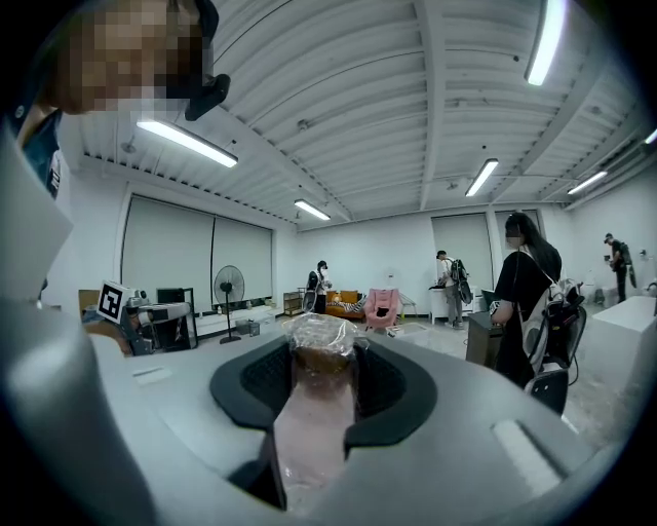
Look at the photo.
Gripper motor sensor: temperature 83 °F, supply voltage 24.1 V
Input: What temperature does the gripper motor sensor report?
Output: 83 °F
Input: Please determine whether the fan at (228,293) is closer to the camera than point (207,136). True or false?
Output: False
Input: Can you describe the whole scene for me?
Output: A fisheye view shows a large white room with a ribbed ceiling, long bright lights and covered windows. In the foreground is a pale grey device with a dark, open-centred frame and something wrapped in clear plastic. Several people stand around the room, among furniture such as a pink chair and an orange sofa, and one person leans in close at the upper left.
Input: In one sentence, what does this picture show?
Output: It shows a wide fisheye view over a grey device with a plastic-wrapped item, in a bright white room where several people are standing.
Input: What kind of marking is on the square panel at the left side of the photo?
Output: A black and white square code marker
